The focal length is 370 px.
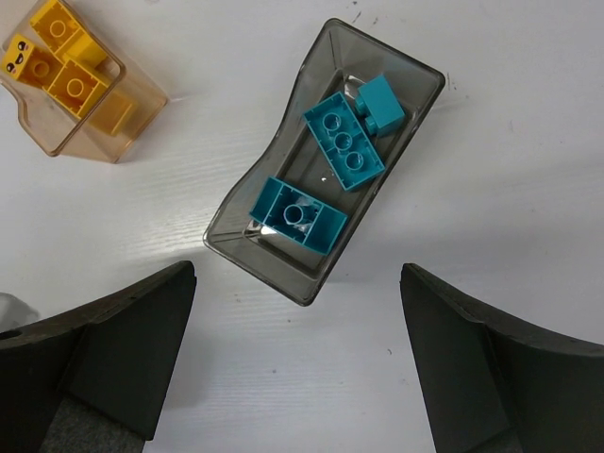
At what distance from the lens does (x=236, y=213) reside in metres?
0.251

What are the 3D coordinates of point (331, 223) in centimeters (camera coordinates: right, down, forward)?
(1.4, 0.0, 25.2)

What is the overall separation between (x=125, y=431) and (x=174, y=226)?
22.2 cm

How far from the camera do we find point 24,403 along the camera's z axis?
0.205 feet

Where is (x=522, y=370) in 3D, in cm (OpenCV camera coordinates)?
(3.7, 2.5, 6.3)

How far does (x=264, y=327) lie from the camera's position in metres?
0.293

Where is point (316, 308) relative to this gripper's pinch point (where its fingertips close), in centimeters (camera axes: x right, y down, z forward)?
(1.1, 4.6, 13.8)

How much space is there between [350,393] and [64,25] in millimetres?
363

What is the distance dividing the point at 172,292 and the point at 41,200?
270 millimetres

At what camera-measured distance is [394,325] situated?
28.0cm

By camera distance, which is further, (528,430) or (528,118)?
(528,118)

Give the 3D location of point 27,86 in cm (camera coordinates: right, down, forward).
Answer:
(-23.0, -11.2, 29.8)

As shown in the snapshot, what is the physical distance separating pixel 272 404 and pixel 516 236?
8.92 inches

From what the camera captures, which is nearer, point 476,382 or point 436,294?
point 476,382

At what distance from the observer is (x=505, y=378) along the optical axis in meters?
0.069

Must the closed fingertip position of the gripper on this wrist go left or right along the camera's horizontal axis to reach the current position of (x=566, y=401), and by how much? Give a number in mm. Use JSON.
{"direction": "right", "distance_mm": 44}

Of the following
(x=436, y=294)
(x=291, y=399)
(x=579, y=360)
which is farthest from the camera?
(x=291, y=399)

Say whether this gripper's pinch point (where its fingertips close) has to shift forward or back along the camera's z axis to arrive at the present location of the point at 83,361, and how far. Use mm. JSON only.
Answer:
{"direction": "back", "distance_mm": 71}

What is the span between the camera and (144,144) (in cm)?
30.5

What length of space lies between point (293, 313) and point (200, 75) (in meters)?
0.205

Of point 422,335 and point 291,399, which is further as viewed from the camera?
point 291,399

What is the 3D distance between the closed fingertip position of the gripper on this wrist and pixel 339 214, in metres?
0.108

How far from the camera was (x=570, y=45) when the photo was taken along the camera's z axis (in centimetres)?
26.1

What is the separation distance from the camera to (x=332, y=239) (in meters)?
0.257

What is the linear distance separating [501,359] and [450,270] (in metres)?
0.215

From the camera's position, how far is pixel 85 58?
294mm

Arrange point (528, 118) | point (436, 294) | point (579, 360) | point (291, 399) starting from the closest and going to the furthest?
point (579, 360)
point (436, 294)
point (528, 118)
point (291, 399)
